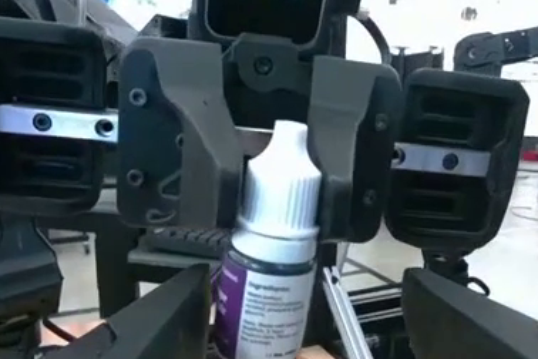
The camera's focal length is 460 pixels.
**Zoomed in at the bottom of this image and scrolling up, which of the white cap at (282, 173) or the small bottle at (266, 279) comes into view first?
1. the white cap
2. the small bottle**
2. the small bottle

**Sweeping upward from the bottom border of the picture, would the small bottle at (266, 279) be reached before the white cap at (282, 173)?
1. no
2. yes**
2. yes

